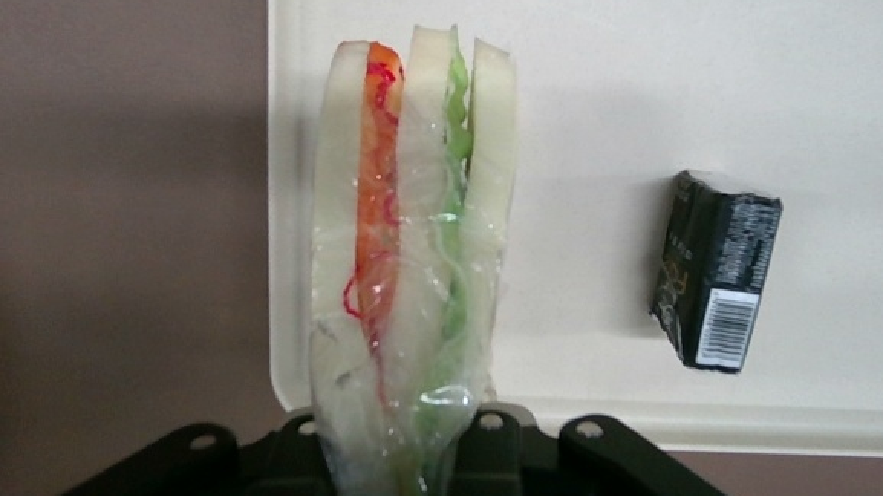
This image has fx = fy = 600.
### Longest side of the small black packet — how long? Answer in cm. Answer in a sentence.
Physically, the small black packet is about 7.5 centimetres in length.

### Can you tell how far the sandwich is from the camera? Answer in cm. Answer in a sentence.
The estimated depth of the sandwich from the camera is 13.2 centimetres.

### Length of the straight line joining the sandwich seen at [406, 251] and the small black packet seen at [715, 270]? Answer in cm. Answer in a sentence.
A string stretched from the sandwich to the small black packet would measure 14.8 centimetres.

